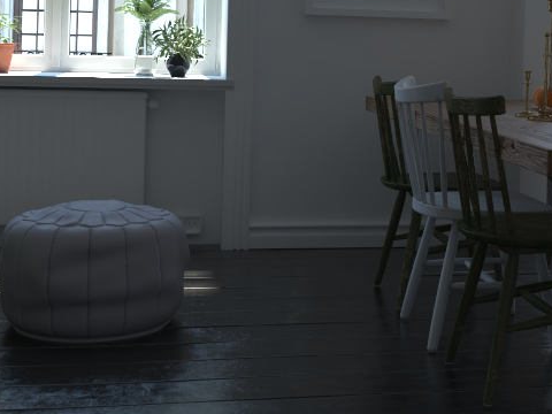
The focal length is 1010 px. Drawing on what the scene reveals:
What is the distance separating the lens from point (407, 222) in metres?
4.77

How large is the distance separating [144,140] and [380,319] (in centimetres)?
158

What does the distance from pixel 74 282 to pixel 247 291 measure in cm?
88

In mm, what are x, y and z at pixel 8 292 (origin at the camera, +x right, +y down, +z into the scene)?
(-829, 257, 3344)

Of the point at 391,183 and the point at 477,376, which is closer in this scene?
the point at 477,376

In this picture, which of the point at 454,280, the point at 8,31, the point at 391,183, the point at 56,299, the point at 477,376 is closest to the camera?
the point at 477,376

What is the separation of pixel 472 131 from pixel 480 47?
1.93m

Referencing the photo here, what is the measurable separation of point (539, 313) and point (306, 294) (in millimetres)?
866

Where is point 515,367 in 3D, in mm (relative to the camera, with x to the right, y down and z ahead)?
(716, 477, 3059)

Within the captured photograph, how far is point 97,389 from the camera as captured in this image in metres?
2.89

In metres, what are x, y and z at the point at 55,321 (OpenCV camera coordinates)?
(-0.67, 0.34, 3.27)

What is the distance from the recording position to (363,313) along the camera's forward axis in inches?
143

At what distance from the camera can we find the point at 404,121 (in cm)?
326

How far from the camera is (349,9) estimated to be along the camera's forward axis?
4.56m

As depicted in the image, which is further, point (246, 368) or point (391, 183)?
point (391, 183)

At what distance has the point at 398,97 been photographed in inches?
127

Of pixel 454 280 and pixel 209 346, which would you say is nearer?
pixel 209 346

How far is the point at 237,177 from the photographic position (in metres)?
4.65

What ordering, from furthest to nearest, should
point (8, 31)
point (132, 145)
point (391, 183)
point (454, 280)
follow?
point (8, 31)
point (132, 145)
point (454, 280)
point (391, 183)

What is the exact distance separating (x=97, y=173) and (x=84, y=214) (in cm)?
128

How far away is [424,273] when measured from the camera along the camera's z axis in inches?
166

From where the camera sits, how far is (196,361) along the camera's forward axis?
312cm

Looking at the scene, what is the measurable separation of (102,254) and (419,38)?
2.06 m
